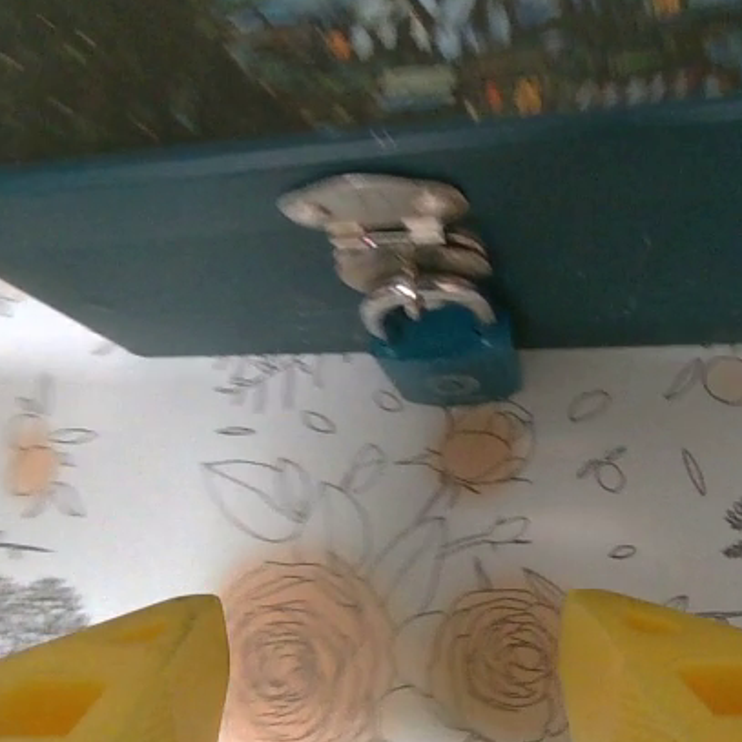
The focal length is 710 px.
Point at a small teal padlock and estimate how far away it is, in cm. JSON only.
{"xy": [442, 341], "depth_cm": 11.9}
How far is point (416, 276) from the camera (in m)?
0.10
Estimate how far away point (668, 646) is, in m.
0.07
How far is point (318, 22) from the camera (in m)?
0.09
